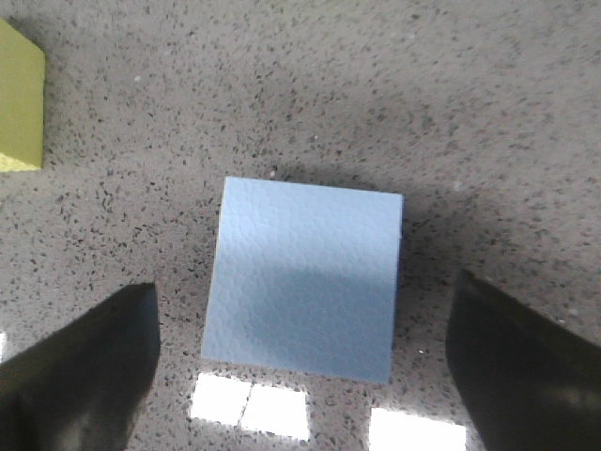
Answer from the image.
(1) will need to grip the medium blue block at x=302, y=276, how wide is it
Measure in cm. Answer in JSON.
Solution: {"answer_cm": 6.0}
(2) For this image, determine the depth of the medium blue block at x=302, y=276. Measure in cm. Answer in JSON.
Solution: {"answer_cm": 15.0}
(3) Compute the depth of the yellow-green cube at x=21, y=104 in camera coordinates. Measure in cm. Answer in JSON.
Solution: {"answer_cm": 21.4}
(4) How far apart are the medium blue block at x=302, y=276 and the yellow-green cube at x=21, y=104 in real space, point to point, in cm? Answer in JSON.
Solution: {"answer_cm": 16.1}
